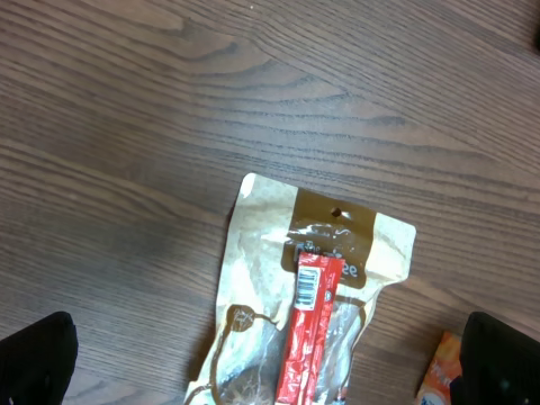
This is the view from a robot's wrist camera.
1. Q: distance between the spot at column 176, row 204 and the spot at column 303, row 323 (inches)? Use a full sentence.
A straight line from the spot at column 176, row 204 to the spot at column 303, row 323 would be 5.1 in long.
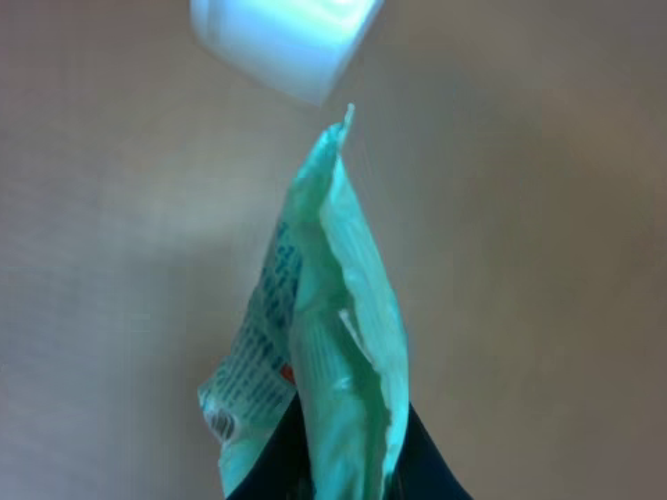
2. Q: distance between the spot at column 367, row 147 and the spot at column 256, row 471 (inches)? Use a full sentence.
A straight line from the spot at column 367, row 147 to the spot at column 256, row 471 would be 8.9 in long.
